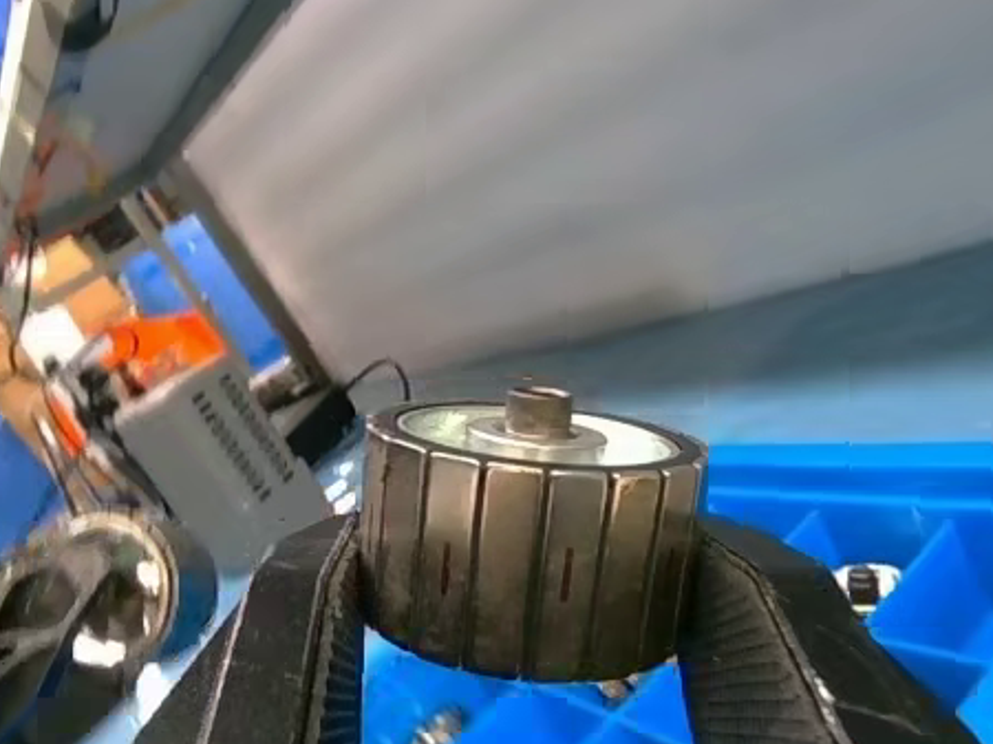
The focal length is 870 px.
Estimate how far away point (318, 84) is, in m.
0.89
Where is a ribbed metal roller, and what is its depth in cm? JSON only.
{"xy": [526, 522], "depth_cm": 7.9}
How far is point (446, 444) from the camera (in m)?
0.09
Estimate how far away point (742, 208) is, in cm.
62.7
